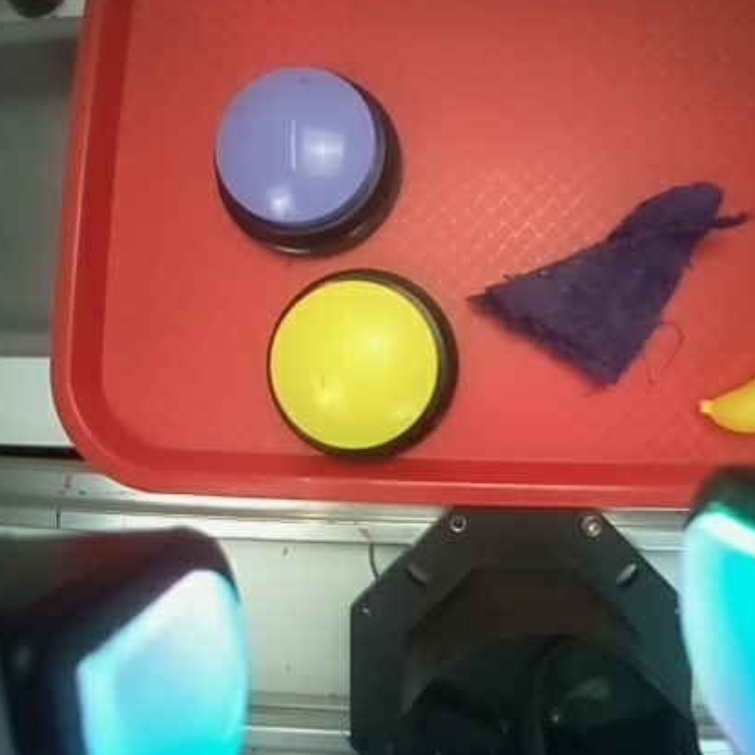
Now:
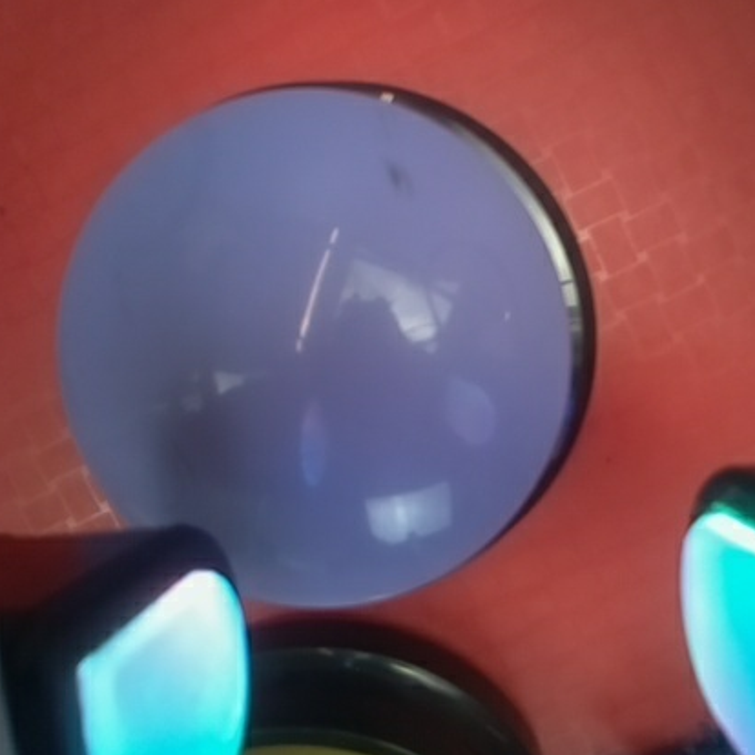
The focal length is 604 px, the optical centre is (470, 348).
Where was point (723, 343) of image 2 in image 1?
[451, 126]
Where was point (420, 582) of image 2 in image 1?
[349, 198]
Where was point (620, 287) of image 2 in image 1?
[405, 119]
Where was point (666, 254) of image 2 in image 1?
[418, 102]
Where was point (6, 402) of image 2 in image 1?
[188, 237]
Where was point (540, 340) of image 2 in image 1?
[360, 115]
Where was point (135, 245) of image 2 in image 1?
[237, 127]
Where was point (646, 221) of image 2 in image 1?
[407, 94]
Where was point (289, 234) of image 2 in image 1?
[280, 108]
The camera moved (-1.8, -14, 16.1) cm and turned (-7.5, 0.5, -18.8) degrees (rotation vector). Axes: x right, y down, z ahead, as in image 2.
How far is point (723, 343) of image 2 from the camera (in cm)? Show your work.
In image 1: (451, 126)
Lens distortion: small
Corrected for the turn = (451, 126) rotated by (7.5, -0.5, 18.8) degrees = (535, 38)
Shift in y = 38 - 343 = -305 px
Pixels from centre = 38 - 348 = -310 px
Depth = (focal length * move down - pixels from centre * move ahead) / shift = (604 * (-14) - (-310) * 16.1) / (-305) = (-8456 - (-4991)) / (-305) = -3465 / (-305) = 11.4 cm
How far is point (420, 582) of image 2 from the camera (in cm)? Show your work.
In image 1: (349, 198)
Lens distortion: small
Corrected for the turn = (349, 198) rotated by (7.5, -0.5, 18.8) degrees = (409, 78)
Shift in y = 78 - 582 = -504 px
Pixels from centre = 78 - 348 = -270 px
Depth = (focal length * move down - pixels from centre * move ahead) / shift = (604 * (-14) - (-270) * 16.1) / (-504) = (-8456 - (-4347)) / (-504) = -4109 / (-504) = 8.2 cm
